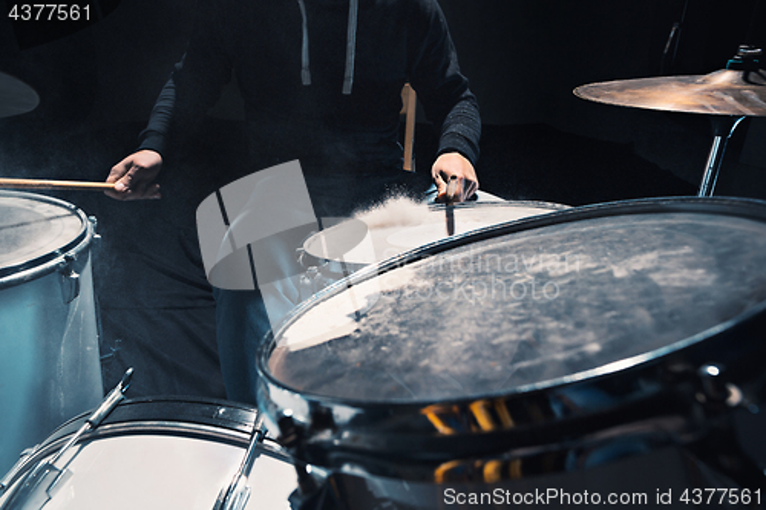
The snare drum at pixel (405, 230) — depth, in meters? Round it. 0.75 meters
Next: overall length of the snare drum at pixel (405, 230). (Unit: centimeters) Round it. 35 centimeters
